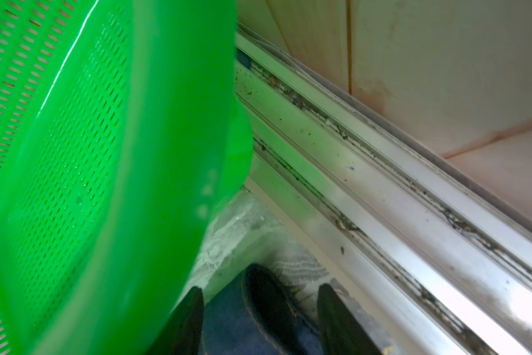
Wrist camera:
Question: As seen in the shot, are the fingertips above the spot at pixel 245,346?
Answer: Yes.

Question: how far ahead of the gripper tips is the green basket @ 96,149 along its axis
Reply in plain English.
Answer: Along the tool axis, the green basket @ 96,149 sits beyond the tool tip by 110 mm.

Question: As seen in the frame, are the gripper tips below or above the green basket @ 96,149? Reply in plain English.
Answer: In the frame, the gripper tips are below the green basket @ 96,149.

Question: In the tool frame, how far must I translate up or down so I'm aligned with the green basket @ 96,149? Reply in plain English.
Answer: In gripper coordinates, the vertical correction needed to align with the green basket @ 96,149 is 22 mm up.

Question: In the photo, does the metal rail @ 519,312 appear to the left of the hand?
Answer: No.

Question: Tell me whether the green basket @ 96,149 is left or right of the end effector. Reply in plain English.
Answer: Compared with the jaws, the green basket @ 96,149 is off to the left.

